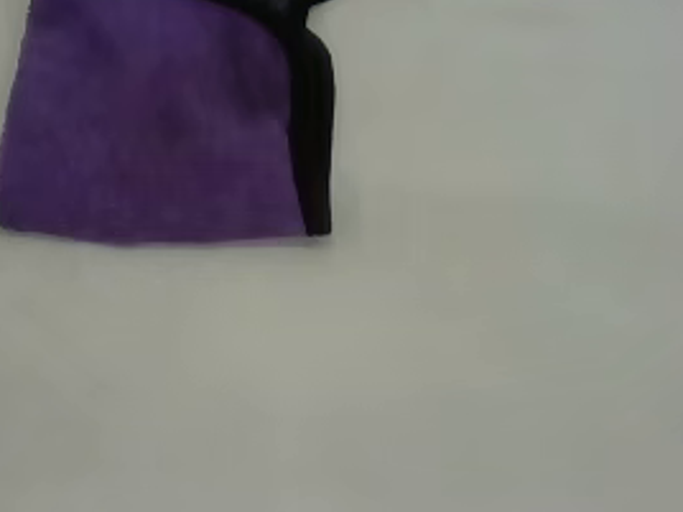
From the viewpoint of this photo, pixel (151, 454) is 0.496 m away.
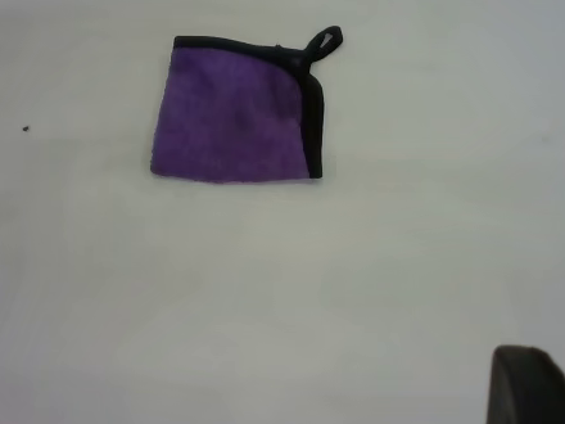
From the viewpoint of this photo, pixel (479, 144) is 0.558 m away.
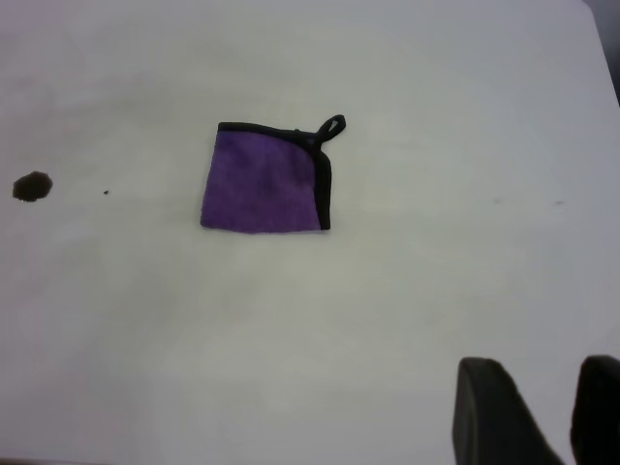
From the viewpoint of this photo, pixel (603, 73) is 0.653 m away.
